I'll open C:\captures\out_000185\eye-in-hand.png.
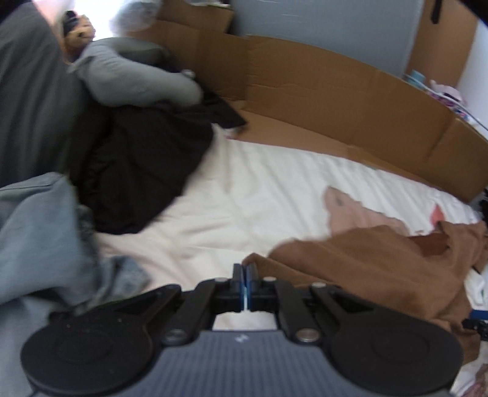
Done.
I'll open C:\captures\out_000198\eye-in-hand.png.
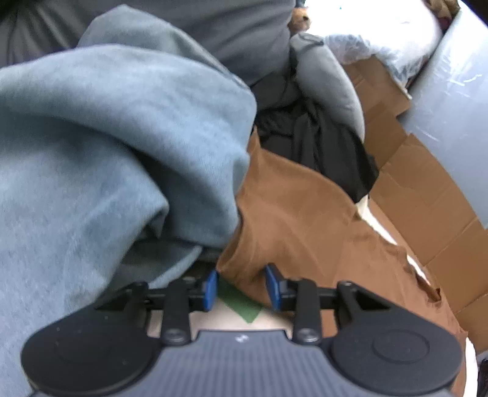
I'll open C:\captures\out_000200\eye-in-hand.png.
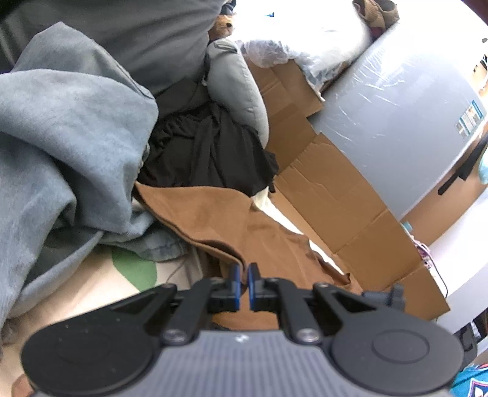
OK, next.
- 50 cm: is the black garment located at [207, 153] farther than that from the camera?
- no
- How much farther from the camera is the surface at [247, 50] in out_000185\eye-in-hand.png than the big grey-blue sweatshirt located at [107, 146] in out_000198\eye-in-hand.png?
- 33.6 cm
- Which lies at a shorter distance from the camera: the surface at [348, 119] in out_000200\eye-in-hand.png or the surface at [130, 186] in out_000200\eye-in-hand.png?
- the surface at [130, 186] in out_000200\eye-in-hand.png
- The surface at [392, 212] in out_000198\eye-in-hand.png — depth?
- 53.5 cm
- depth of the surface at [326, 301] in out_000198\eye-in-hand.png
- 8.9 cm
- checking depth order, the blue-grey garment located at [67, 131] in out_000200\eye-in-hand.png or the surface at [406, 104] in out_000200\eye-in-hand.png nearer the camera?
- the blue-grey garment located at [67, 131] in out_000200\eye-in-hand.png
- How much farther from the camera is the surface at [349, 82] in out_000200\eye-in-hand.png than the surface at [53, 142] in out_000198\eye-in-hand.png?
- 44.1 cm
